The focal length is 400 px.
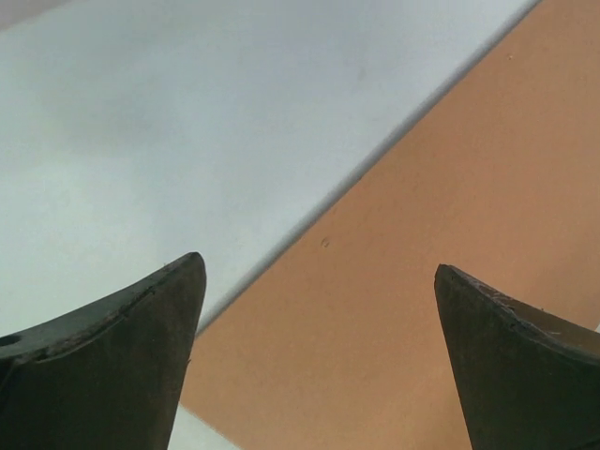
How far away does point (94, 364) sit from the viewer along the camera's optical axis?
81 mm

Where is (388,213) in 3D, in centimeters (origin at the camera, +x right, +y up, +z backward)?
(5.5, 0.7, -24.6)

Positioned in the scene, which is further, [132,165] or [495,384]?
[132,165]

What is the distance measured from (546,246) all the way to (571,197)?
0.048 m

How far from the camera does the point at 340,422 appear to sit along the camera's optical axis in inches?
10.24

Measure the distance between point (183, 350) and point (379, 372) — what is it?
17.3 cm

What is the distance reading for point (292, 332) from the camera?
23.1 centimetres

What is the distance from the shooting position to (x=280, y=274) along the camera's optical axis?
0.727ft

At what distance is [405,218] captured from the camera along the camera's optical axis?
253 millimetres

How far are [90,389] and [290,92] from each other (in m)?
0.165

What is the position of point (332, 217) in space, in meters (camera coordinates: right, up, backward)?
(0.019, 0.004, -0.229)

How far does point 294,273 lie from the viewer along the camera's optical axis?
0.739 ft

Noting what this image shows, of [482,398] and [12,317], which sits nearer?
[482,398]

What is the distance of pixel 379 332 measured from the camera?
260mm

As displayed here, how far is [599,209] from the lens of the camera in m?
0.351

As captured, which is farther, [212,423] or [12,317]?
[212,423]

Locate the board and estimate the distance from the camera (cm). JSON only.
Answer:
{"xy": [485, 234], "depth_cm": 28.9}

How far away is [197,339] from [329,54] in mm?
163
